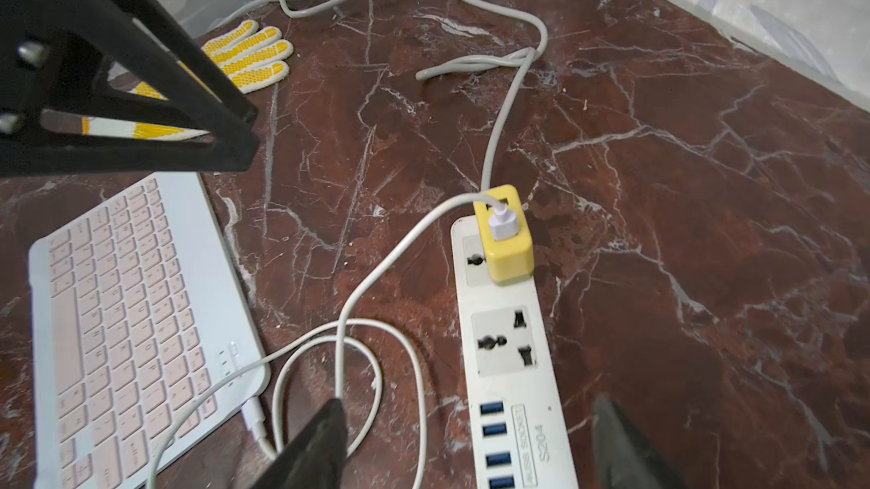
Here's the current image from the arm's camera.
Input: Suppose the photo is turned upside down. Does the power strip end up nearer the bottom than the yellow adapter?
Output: no
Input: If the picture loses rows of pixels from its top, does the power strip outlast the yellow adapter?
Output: yes
